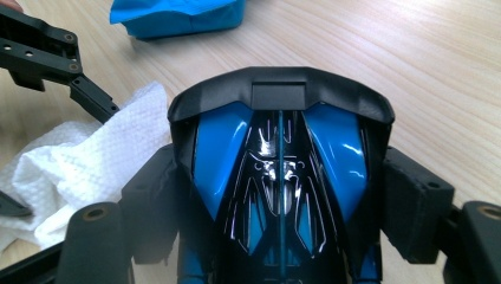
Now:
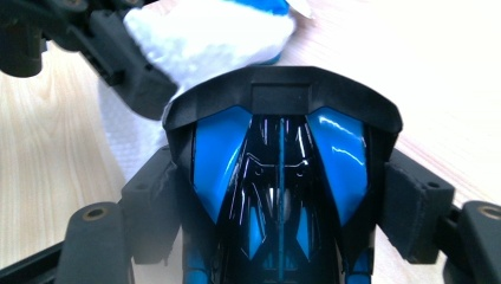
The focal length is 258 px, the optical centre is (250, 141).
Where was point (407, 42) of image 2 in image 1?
out of view
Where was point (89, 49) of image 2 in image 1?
moved
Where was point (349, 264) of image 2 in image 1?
moved
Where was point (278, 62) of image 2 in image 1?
[241, 25]
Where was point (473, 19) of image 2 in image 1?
out of view
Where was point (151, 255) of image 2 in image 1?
on the gripper
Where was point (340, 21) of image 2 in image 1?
out of view
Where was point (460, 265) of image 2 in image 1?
on the gripper
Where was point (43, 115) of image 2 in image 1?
out of view
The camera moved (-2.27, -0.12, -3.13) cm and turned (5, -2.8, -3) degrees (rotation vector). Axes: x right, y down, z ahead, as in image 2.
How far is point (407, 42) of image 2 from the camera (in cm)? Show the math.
Match in image 1: out of view, so can't triangulate
Depth: about 28.2 cm
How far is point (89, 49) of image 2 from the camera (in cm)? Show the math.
Match in image 1: it moved, so can't triangulate
Depth: about 9.5 cm
